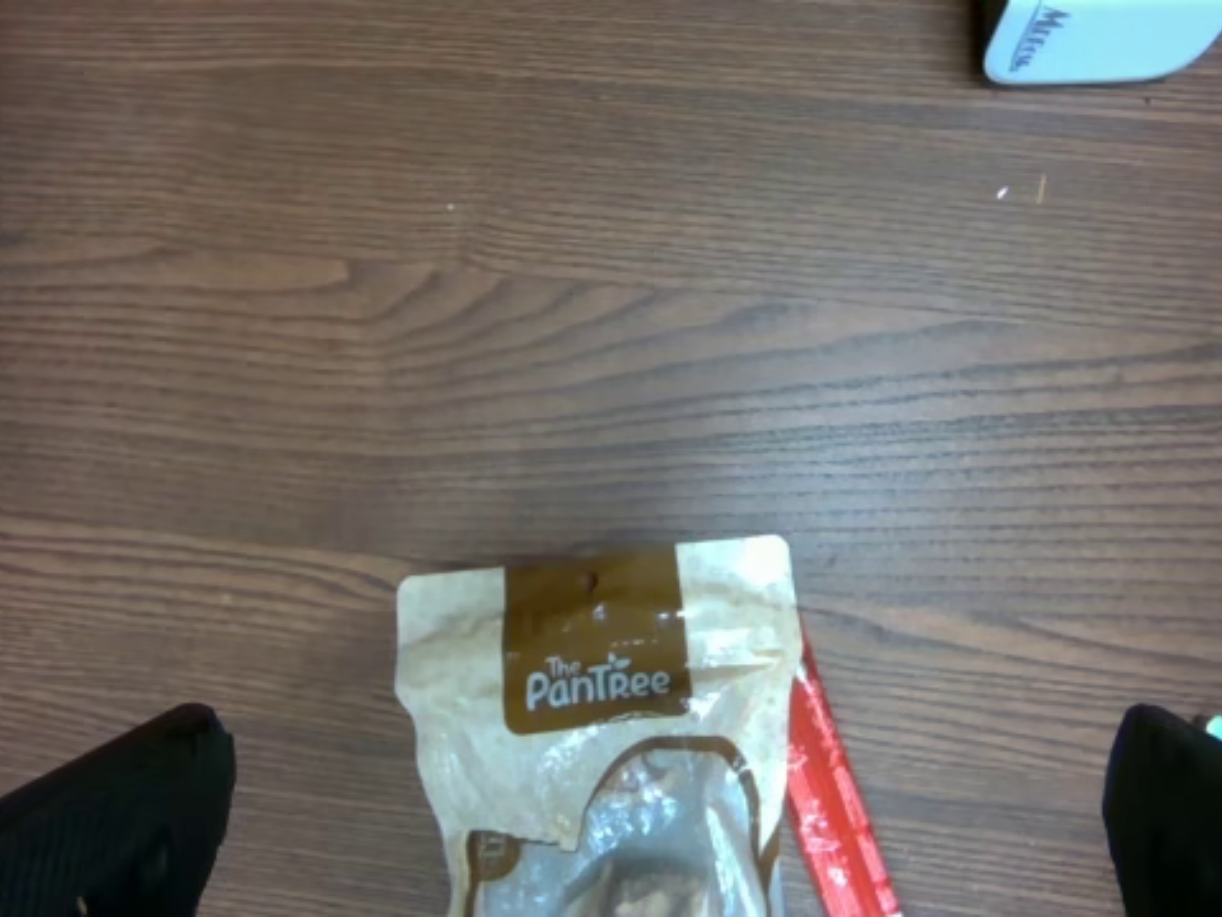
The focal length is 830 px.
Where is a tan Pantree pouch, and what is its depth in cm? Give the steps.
Position in the image: (594, 676)
Edge pixels: (416, 727), (787, 727)
Span in pixels = 787 − 416 = 371 px
True span ≈ 14.3 cm
Depth = focal length × true span ÷ span in pixels = 830 × 14.3 ÷ 371 = 32.0 cm
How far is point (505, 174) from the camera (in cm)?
35.4
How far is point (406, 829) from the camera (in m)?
0.329
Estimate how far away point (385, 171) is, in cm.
35.6
